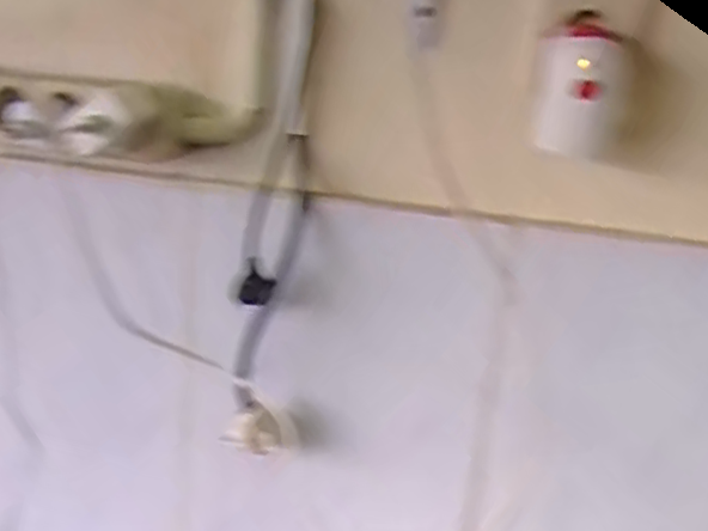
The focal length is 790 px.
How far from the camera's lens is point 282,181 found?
0.57 meters

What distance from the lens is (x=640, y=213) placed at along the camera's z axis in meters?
0.59

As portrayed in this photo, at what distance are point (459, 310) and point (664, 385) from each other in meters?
0.17

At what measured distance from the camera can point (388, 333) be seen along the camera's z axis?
0.63 meters

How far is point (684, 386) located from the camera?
2.038ft

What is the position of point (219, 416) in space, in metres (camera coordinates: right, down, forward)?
(-0.109, 0.122, 0.640)

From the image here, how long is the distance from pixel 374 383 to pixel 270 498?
14.3cm

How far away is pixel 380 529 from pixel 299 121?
36.3cm

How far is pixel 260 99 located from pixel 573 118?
0.733 ft

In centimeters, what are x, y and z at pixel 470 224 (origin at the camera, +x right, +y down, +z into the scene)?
(8.9, -3.1, 60.3)

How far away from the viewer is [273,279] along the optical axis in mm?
589

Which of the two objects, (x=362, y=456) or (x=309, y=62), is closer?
(x=309, y=62)

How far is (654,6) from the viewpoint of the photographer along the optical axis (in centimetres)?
54.8

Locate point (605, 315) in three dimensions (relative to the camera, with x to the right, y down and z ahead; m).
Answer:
(0.195, 0.039, 0.620)

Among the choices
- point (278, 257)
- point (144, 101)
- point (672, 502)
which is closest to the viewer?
point (144, 101)

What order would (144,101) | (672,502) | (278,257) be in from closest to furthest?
1. (144,101)
2. (278,257)
3. (672,502)

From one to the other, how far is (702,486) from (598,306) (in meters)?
0.17

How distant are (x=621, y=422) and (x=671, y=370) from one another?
5.9cm

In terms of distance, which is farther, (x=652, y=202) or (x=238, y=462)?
(x=238, y=462)

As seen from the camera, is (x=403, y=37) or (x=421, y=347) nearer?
(x=403, y=37)

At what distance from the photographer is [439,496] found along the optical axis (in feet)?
2.25

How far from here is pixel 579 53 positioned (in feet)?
1.66

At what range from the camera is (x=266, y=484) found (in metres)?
0.68
